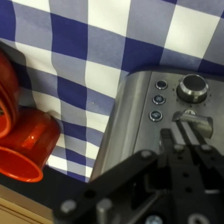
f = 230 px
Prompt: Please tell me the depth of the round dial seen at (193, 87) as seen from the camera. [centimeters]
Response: 21cm

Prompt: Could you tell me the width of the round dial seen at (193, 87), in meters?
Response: 0.03m

